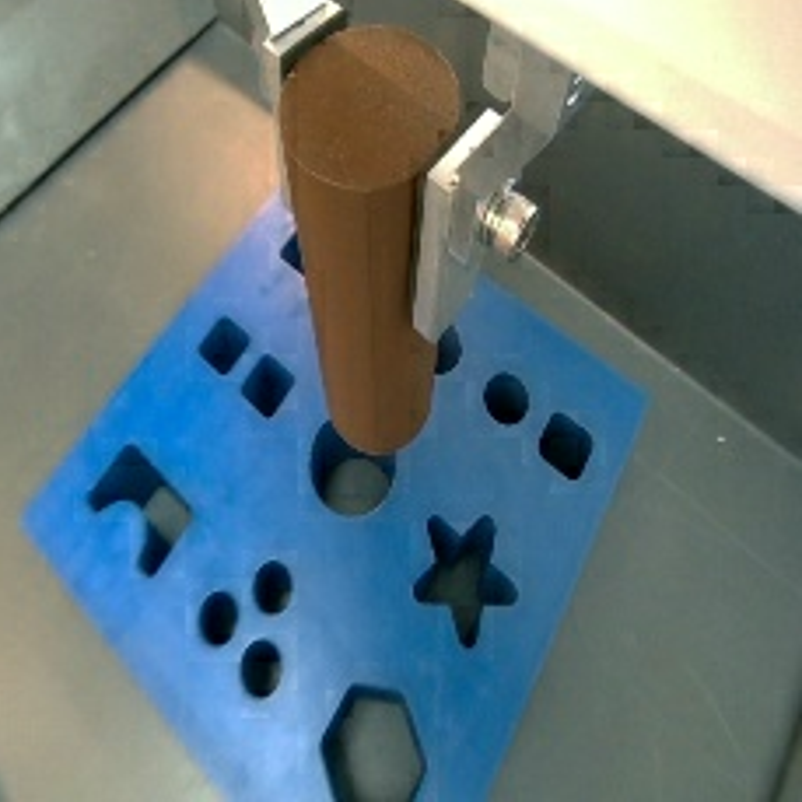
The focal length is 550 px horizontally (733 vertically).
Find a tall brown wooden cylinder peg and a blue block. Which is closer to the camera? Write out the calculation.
Tall brown wooden cylinder peg: at (365, 117), depth ≈ 11.7 cm
Blue block: at (201, 471), depth ≈ 27.8 cm
Depths: 11.7 < 27.8
Closer to the camera: tall brown wooden cylinder peg
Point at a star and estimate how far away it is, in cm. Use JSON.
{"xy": [464, 576], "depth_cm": 29.1}
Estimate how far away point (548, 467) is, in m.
0.267
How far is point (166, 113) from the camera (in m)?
0.455
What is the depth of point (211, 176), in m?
0.424
